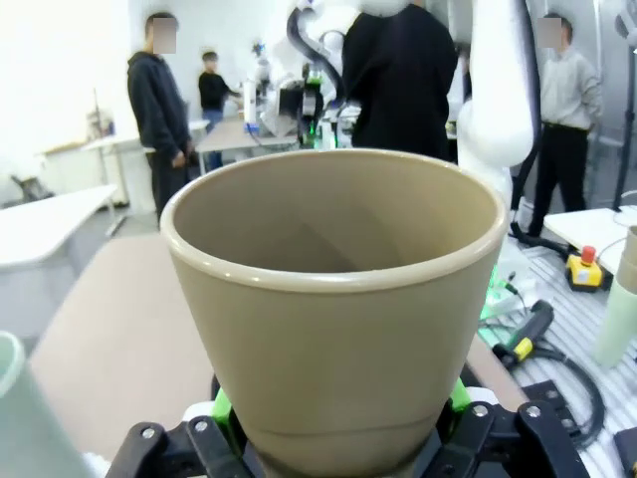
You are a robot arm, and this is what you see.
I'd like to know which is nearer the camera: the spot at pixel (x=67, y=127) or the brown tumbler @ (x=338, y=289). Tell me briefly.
The brown tumbler @ (x=338, y=289) is closer.
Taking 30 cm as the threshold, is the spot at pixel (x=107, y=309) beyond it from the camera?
yes
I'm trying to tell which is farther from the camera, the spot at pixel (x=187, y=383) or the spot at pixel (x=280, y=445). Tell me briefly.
The spot at pixel (x=187, y=383) is more distant.
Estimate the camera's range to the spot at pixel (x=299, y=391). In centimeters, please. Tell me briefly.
6.9 cm.
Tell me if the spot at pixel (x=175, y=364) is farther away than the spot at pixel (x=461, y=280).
yes
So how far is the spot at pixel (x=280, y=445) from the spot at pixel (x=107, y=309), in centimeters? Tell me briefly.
My estimate is 50.8 cm.
